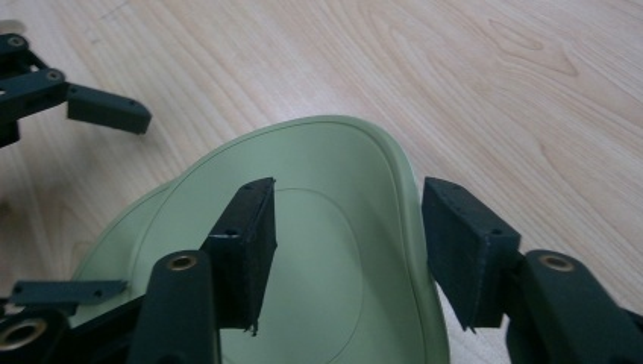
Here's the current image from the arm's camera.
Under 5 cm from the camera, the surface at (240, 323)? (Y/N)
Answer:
N
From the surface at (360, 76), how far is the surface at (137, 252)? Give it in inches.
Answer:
6.3 in
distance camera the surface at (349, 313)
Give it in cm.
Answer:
12.7 cm
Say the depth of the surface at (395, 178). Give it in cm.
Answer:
12.9 cm
